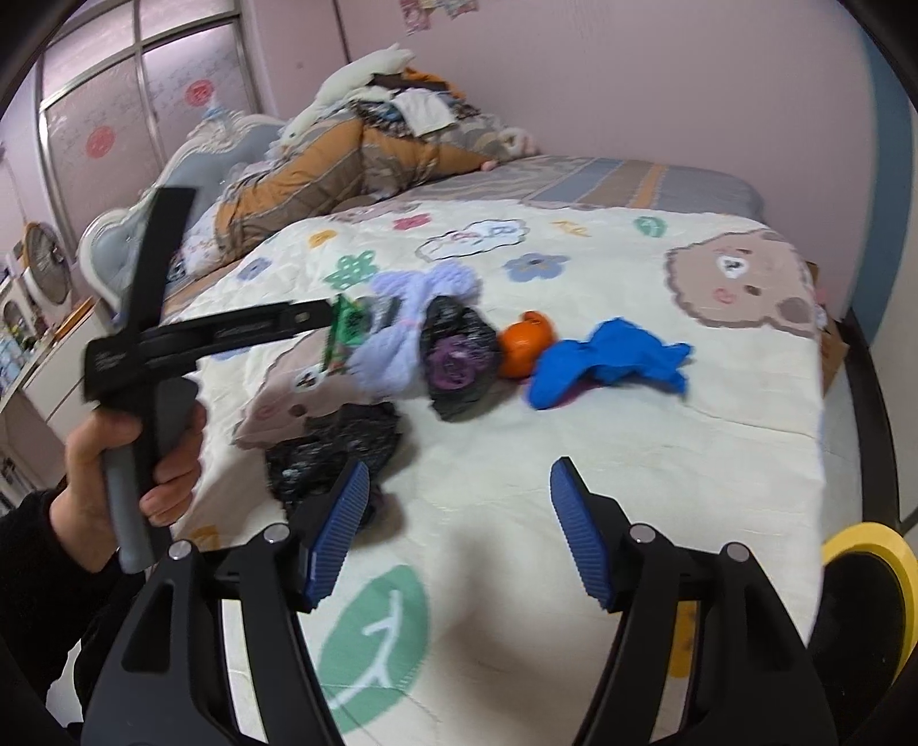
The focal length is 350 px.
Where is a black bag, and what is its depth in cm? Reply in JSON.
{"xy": [459, 353], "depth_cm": 23.3}
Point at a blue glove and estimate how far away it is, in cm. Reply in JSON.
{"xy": [603, 359], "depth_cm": 22.7}
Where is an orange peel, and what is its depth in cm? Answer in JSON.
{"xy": [525, 342], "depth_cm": 27.1}
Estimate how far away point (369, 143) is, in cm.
106.6
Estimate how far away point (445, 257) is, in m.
0.468
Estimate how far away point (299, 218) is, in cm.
108.2
